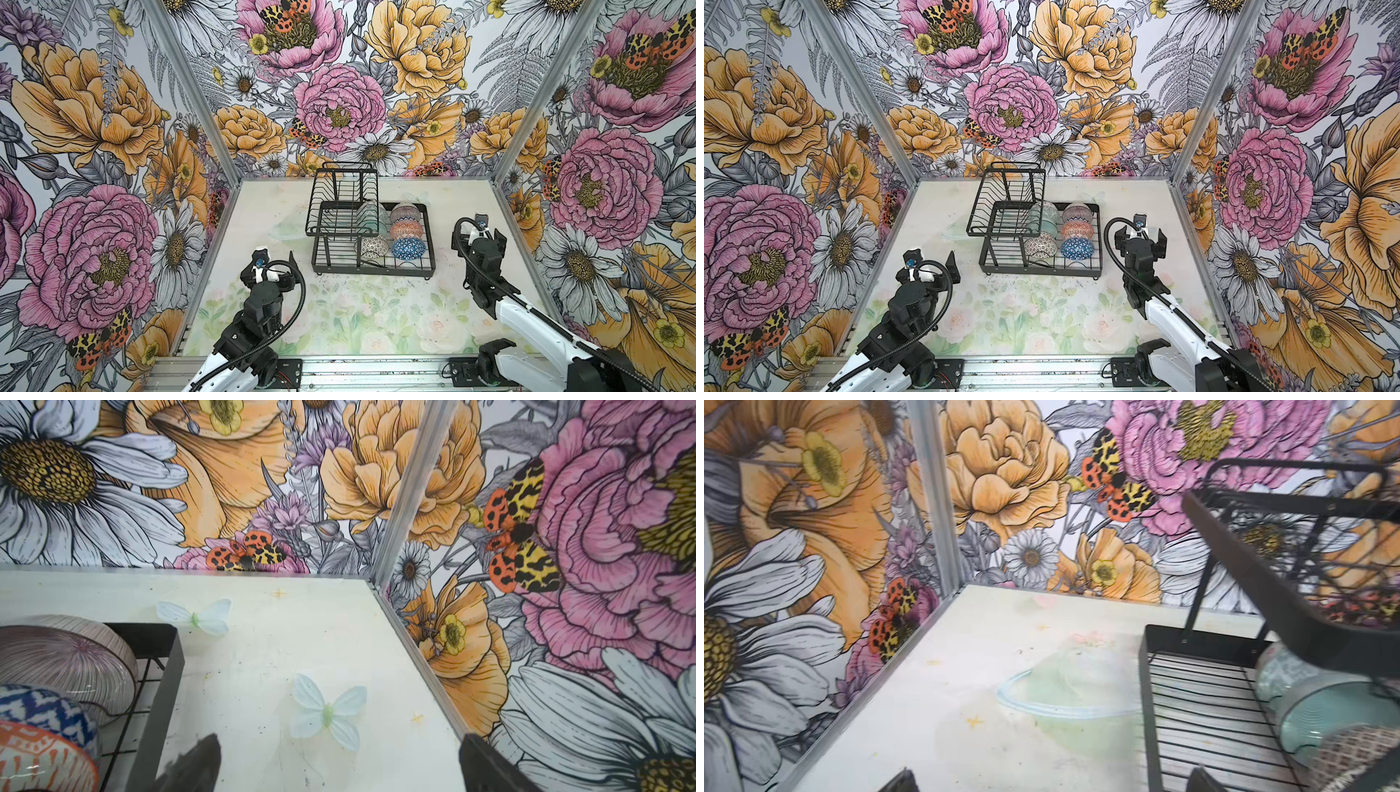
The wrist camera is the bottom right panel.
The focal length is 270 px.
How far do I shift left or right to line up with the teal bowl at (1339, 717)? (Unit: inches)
11.8 in to the right, roughly.
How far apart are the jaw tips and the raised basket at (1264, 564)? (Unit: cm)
It's 14.3 cm.
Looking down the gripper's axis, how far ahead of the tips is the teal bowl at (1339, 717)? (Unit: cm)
About 15.1 cm along the axis.
